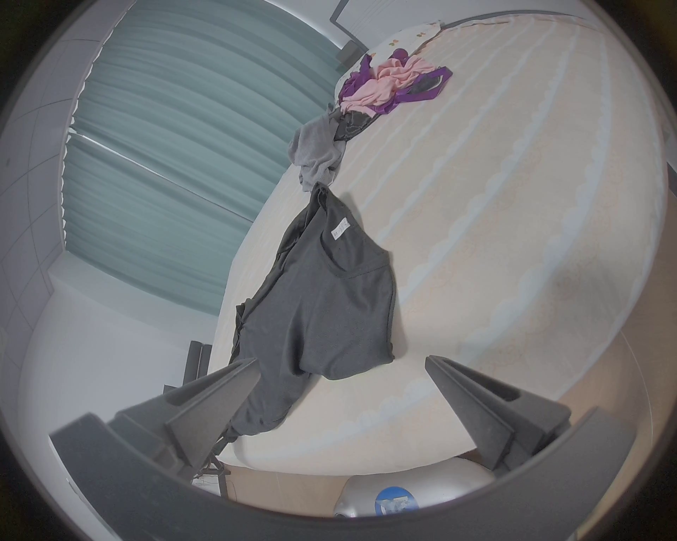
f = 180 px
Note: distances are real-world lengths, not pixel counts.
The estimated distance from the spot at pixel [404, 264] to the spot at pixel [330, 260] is 0.116 m.
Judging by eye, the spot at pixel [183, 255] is 1.635 m from the camera.
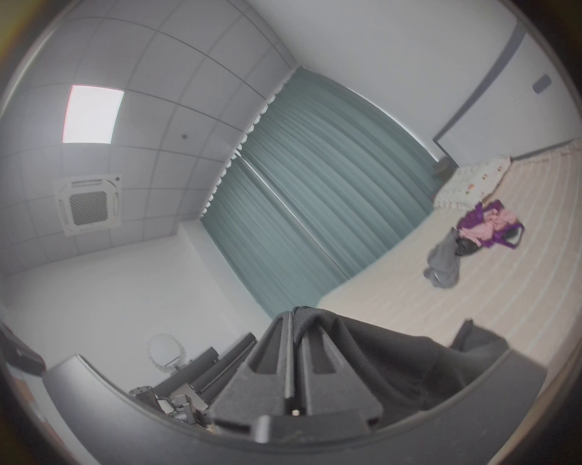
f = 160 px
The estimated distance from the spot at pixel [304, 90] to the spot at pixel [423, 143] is 1.675 m.
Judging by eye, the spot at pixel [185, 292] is 2.262 m from the camera.
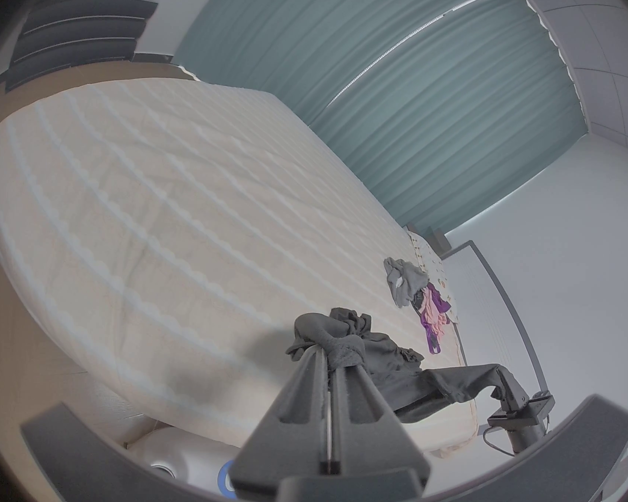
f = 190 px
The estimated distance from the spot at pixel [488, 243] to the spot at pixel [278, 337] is 1.863 m.
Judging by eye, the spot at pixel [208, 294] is 0.255 m from the camera.
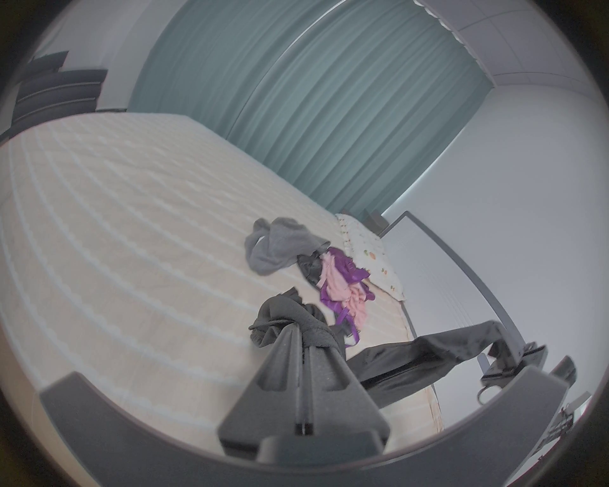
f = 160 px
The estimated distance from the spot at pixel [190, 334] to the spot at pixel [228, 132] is 1.691 m.
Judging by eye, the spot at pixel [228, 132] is 1.285 m from the camera.
